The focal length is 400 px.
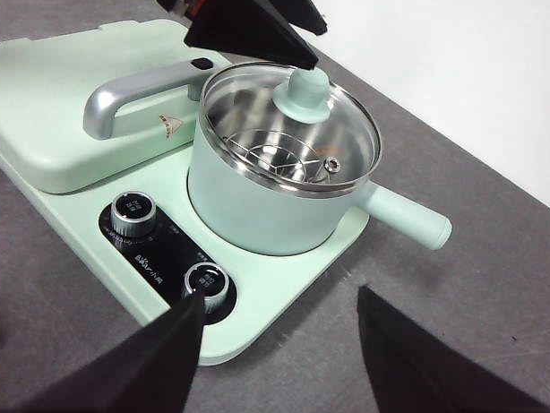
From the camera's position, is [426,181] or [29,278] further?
[426,181]

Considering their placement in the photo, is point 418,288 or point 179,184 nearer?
point 179,184

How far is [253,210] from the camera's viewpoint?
0.311m

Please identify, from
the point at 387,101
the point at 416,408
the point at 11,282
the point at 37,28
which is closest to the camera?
the point at 416,408

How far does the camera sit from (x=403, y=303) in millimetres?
430

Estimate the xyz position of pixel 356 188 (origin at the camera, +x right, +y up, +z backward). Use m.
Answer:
(0.064, 0.014, -0.315)

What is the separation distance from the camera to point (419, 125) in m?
0.679

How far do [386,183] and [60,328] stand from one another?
418 millimetres

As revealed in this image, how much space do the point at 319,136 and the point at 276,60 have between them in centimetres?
8.8

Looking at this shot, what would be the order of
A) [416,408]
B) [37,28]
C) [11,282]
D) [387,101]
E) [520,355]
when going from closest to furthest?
[416,408] → [11,282] → [520,355] → [37,28] → [387,101]

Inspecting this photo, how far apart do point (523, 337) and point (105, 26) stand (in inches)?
22.89

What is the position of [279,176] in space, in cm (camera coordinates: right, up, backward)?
(0.3, 2.2, -28.5)

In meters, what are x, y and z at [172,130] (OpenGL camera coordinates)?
(-0.096, 0.071, -0.379)

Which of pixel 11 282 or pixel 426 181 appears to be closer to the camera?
pixel 11 282

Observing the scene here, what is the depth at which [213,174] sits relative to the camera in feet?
1.021

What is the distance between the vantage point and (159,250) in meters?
0.321

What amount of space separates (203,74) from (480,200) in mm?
439

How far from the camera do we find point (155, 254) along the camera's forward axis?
12.48 inches

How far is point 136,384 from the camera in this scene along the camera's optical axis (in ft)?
0.254

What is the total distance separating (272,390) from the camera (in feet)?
1.097

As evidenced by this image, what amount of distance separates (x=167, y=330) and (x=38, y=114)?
0.309 metres

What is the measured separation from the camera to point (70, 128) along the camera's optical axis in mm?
332

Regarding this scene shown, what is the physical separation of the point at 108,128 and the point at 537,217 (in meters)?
0.601
